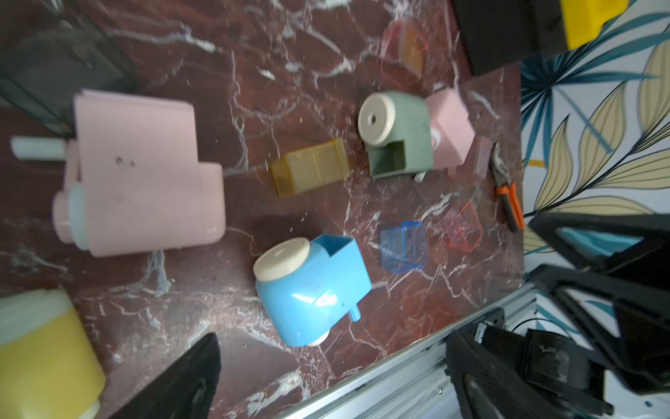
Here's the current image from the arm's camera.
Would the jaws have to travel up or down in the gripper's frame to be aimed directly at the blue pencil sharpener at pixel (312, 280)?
down
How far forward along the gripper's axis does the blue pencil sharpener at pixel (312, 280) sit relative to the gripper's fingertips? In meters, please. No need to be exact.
0.07 meters
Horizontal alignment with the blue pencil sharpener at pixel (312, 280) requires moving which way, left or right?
left
